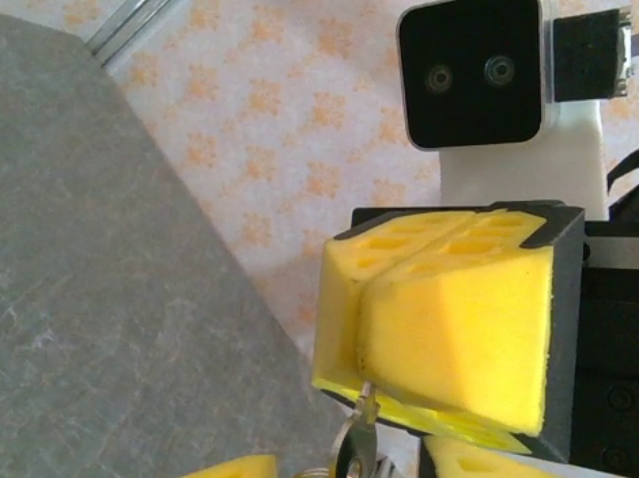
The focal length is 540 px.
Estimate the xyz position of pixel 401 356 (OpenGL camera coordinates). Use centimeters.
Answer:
(1.3, -1.9, -8.4)

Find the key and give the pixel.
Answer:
(352, 456)

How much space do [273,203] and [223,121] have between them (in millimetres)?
137

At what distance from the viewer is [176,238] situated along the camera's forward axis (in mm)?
664

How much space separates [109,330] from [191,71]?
1.445 feet

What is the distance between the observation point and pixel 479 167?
0.556 ft

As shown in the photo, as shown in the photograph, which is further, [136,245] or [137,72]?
[137,72]

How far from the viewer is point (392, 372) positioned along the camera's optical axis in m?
0.084

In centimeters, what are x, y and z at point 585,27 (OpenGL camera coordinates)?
(7.1, 5.7, -14.3)

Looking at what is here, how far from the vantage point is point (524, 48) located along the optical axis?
148mm

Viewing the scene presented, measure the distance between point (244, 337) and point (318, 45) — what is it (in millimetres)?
396

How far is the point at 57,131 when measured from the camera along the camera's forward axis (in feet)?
1.962

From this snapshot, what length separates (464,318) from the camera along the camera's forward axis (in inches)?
3.42

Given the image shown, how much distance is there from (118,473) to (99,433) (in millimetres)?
34

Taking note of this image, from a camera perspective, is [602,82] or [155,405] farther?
[155,405]

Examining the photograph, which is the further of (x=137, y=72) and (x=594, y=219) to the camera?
(x=137, y=72)

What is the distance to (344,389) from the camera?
10.4cm

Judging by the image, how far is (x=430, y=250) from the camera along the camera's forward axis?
4.04 inches
